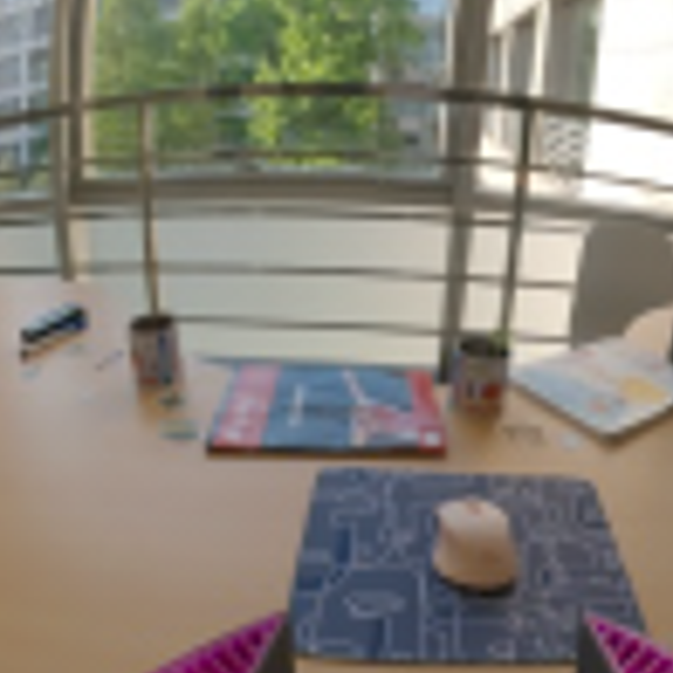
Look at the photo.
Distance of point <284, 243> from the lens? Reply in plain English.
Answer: I'd estimate 7.2 feet.
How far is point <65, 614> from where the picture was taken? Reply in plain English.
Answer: Somewhere near 1.5 feet.
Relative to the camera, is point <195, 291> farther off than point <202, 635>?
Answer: yes
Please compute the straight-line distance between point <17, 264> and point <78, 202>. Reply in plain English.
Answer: Looks like 1.5 feet.
